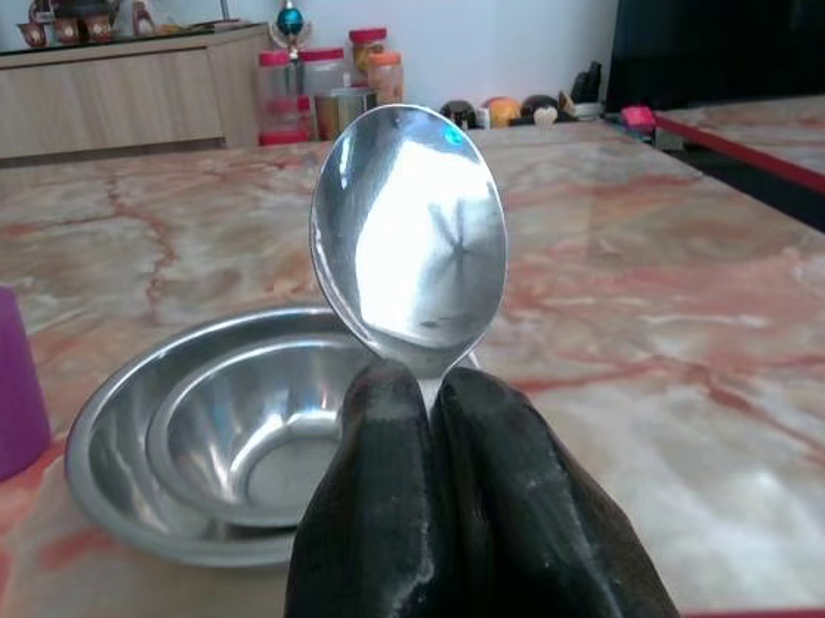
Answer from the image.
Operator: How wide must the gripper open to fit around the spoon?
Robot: 1.8 inches
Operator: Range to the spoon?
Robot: 4.6 inches
